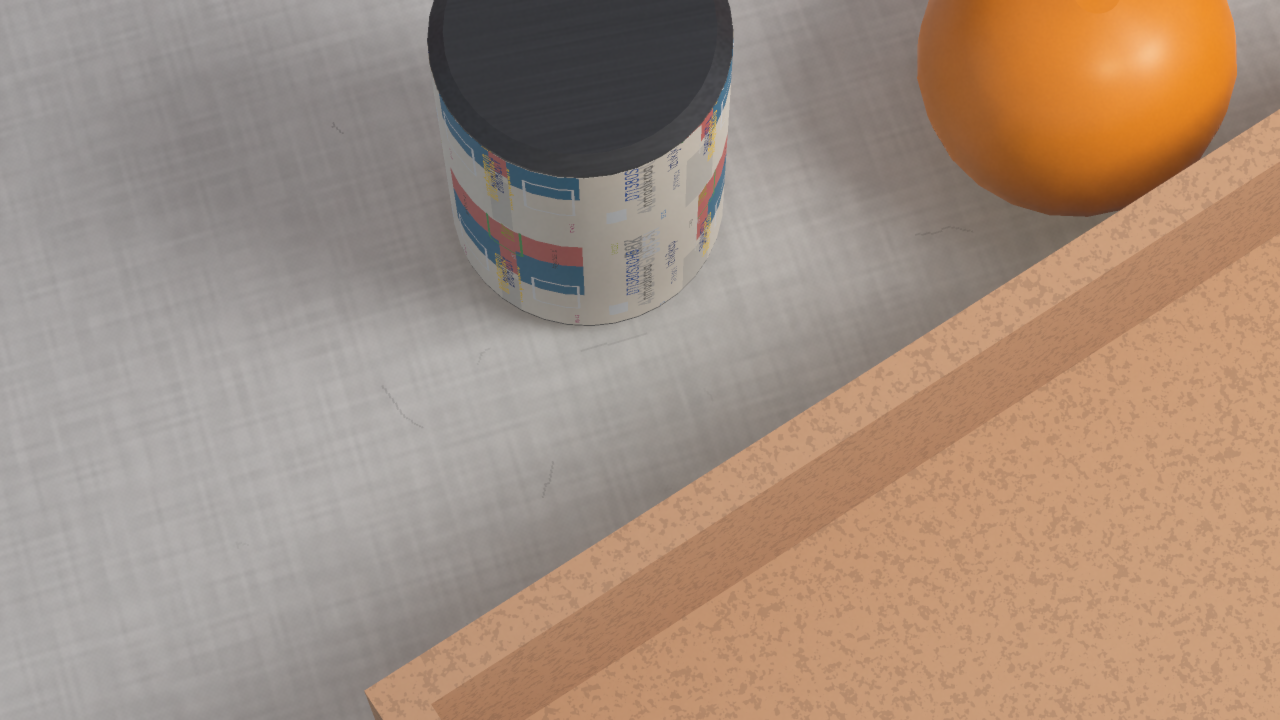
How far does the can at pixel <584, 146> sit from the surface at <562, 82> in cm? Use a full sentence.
The straight-line distance between the surface at <562, 82> and the can at pixel <584, 146> is 1.7 centimetres.
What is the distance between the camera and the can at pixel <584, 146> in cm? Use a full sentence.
The distance between the lens and the can at pixel <584, 146> is 70.3 centimetres.
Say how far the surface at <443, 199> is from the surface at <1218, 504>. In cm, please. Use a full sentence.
Measured in 3D, the distance from the surface at <443, 199> to the surface at <1218, 504> is 22.5 centimetres.
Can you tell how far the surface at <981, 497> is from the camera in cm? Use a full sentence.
The distance between the lens and the surface at <981, 497> is 78.5 centimetres.
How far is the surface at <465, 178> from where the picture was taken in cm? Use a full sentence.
The surface at <465, 178> appears at a camera distance of 74.2 centimetres.
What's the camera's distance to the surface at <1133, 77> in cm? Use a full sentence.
The distance from the camera to the surface at <1133, 77> is 75.1 centimetres.
